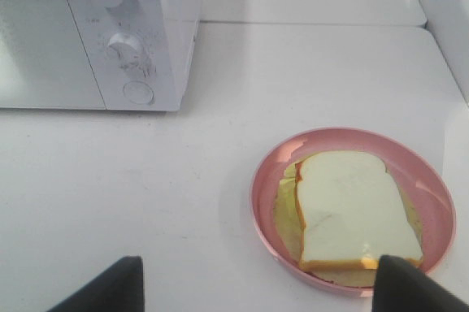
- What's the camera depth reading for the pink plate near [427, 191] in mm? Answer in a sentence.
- The pink plate has a depth from the camera of 449 millimeters.
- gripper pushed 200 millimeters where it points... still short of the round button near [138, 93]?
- Yes.
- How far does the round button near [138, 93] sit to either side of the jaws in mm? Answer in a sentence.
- The sideways correction needed to align the end effector with the round button near [138, 93] is 140 millimeters left.
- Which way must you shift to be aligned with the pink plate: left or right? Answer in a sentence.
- Horizontally, the pink plate is offset from the gripper to the right.
